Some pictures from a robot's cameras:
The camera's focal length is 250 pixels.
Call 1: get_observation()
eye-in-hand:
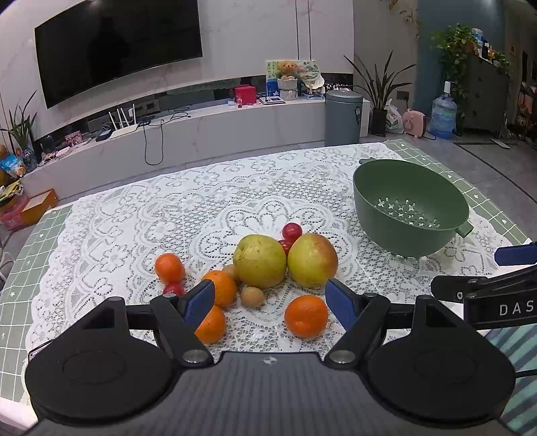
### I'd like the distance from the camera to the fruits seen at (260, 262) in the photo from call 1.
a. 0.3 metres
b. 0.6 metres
a

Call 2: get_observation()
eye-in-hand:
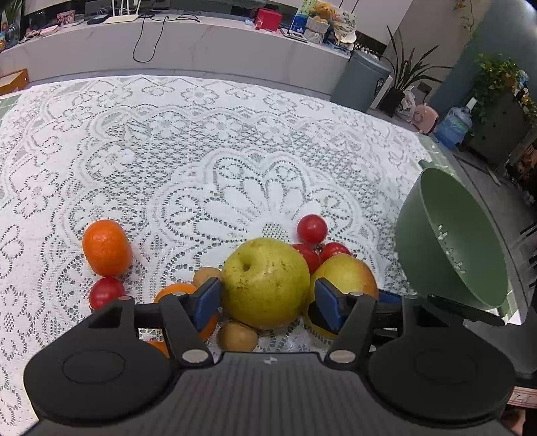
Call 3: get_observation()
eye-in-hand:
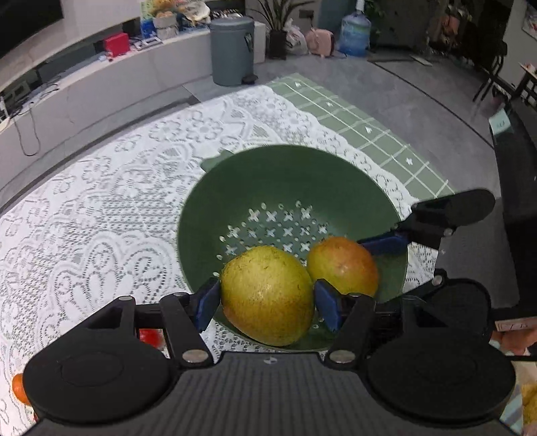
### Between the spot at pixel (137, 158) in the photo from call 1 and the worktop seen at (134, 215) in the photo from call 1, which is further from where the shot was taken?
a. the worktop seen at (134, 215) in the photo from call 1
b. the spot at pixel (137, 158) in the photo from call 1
b

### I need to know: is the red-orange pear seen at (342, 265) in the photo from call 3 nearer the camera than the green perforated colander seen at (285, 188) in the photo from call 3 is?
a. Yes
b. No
a

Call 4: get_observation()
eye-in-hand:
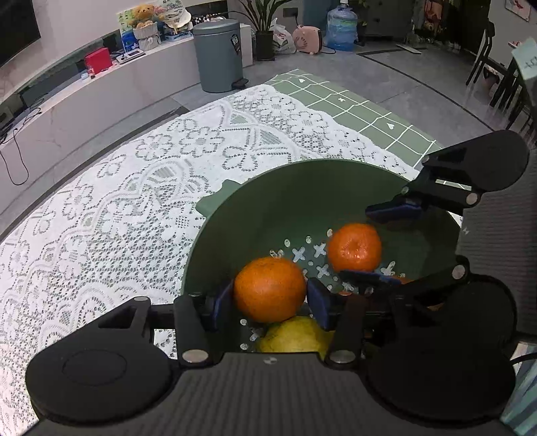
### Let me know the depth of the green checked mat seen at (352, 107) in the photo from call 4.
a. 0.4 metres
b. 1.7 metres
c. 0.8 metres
a

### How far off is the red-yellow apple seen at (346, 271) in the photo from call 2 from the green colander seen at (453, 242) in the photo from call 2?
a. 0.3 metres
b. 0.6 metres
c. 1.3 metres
a

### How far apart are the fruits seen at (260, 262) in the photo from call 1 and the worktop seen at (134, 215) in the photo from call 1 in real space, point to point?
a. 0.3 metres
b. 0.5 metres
a

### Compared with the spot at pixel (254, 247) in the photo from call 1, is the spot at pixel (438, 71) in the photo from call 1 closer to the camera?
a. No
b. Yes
a

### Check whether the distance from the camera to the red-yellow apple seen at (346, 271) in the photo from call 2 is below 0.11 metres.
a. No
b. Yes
a

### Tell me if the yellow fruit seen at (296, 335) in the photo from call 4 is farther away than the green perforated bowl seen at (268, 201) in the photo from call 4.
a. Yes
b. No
b

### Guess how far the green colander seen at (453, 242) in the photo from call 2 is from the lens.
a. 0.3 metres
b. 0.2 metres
a

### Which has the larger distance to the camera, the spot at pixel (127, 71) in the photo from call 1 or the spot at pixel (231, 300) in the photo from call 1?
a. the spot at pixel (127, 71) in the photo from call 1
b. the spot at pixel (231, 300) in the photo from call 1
a

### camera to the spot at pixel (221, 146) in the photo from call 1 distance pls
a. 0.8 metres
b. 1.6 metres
b

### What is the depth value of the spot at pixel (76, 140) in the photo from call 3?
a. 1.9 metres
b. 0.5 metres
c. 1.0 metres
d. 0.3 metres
c

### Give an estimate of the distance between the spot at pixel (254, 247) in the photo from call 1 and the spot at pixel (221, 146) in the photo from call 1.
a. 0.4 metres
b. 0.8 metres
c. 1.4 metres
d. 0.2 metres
c

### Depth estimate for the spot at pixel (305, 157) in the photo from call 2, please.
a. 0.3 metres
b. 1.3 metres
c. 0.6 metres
a

